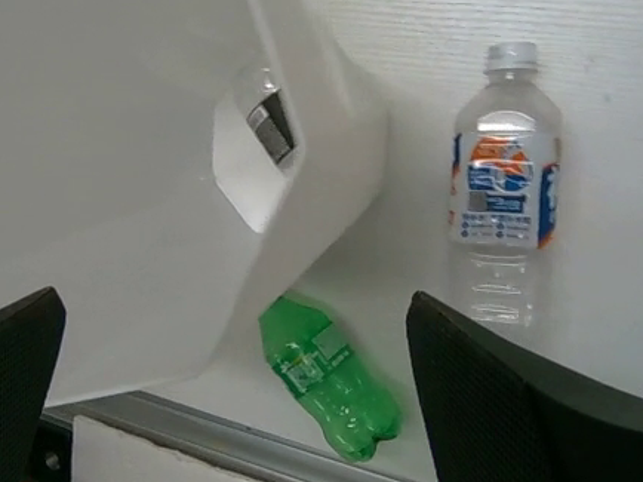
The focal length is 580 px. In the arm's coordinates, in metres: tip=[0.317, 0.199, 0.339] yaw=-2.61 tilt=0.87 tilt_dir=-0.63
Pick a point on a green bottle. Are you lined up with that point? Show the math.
Green bottle: at (308, 352)
Where the gripper would land if it went straight down: (435, 216)
Offset right in the image ≈ -0.081 m
Offset up in the image ≈ -0.103 m
Image right, in the arm's axes = (cos(yaw), sin(yaw)) = (cos(-2.61), sin(-2.61)) = (-0.862, -0.507)
Image up, in the arm's axes = (-sin(yaw), cos(yaw)) = (0.507, -0.862)
Move = offset right × image right + offset up × image up = -0.081 × (-0.862, -0.507) + (-0.103) × (0.507, -0.862) = (0.018, 0.130) m
New position = tip + move = (0.317, 0.199) + (0.018, 0.130) = (0.335, 0.329) m
Distance to move = √(0.018² + 0.130²) = 0.131 m
Lined up (within 0.02 m)? 0.131 ≥ 0.02, so no
